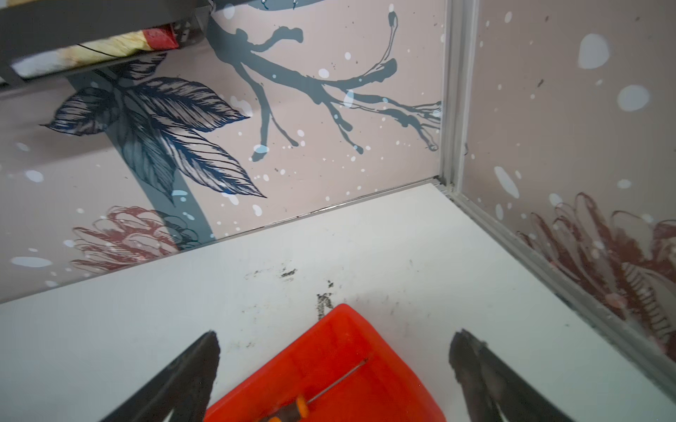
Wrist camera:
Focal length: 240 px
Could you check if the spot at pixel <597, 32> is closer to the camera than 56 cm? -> Yep
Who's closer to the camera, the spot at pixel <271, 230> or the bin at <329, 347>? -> the bin at <329, 347>
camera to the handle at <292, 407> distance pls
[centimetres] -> The handle at <292, 407> sits about 23 cm away.
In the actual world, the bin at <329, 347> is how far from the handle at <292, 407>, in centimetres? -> Approximately 6 cm.
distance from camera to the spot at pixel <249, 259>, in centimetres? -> Roughly 45 cm from the viewpoint.
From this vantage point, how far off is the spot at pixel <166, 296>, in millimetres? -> Roughly 411 mm from the viewpoint.
